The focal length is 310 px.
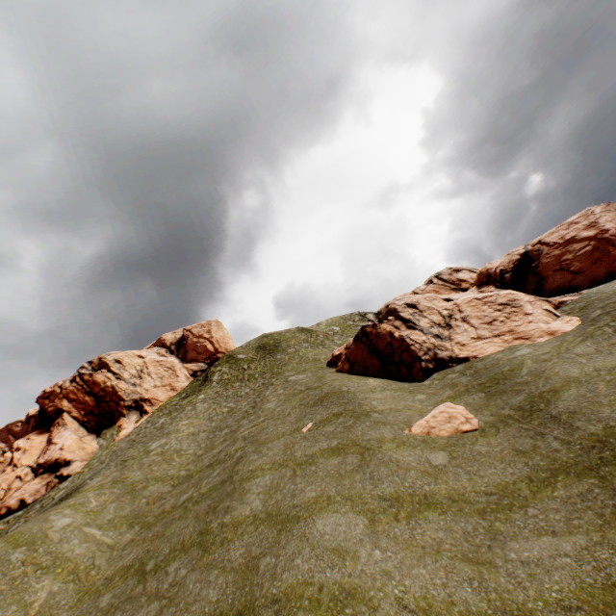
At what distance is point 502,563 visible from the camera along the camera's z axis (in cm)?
730

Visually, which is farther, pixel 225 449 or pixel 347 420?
pixel 225 449

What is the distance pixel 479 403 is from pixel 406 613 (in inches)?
373

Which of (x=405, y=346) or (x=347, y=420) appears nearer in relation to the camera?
(x=347, y=420)

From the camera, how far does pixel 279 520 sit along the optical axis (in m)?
10.8

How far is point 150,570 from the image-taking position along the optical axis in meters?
11.7

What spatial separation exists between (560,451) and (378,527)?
5.98m

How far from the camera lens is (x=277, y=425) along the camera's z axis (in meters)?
19.7

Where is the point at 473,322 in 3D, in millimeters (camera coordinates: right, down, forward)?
(11632, 1051, 21703)

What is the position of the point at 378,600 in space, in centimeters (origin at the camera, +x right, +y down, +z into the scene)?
(163, 672, 709)

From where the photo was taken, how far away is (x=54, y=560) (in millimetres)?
13719

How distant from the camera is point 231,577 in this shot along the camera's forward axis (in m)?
9.28

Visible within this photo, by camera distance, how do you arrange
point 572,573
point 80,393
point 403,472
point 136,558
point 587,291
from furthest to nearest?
1. point 80,393
2. point 587,291
3. point 136,558
4. point 403,472
5. point 572,573

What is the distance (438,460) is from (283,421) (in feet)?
35.9

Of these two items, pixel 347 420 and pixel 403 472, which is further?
pixel 347 420

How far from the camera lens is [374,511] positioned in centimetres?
976

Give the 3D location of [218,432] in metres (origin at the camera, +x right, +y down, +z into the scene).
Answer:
(-7.32, 10.24, 25.31)

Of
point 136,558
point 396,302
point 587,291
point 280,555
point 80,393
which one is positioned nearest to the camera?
point 280,555

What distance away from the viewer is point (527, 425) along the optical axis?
1109 centimetres

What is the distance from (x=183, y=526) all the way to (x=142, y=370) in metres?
35.6

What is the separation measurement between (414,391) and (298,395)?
920 cm

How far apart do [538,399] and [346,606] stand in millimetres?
9933

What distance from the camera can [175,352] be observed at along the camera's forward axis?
161ft
